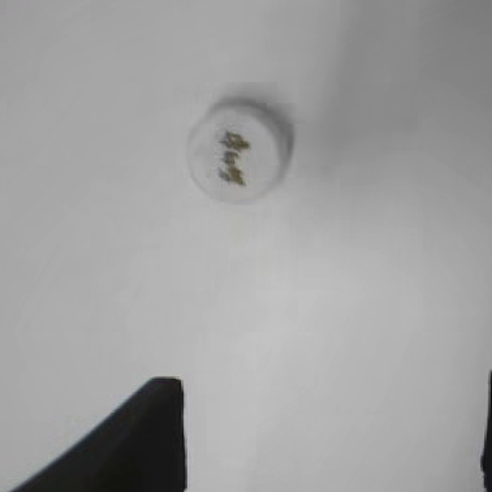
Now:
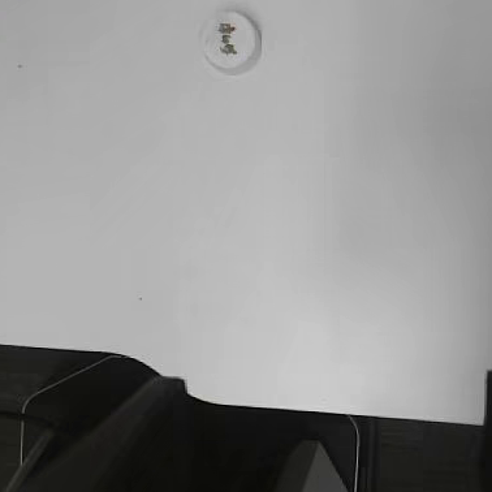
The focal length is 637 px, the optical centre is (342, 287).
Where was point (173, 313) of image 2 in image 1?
out of view
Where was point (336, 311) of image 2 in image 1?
out of view
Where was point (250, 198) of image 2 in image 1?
[233, 378]
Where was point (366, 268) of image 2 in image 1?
out of view
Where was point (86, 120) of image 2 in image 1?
out of view
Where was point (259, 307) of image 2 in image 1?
out of view
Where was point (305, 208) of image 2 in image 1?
[312, 410]
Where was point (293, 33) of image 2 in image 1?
[345, 160]
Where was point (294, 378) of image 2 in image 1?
out of view
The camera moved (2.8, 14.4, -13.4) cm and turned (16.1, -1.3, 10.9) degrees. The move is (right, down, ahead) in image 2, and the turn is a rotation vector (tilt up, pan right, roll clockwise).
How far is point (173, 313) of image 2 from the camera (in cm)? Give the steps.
Match in image 1: out of view, so can't triangulate
Estimated depth: about 34.9 cm
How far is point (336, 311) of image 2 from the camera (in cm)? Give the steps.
Match in image 1: out of view, so can't triangulate
Estimated depth: about 34.1 cm
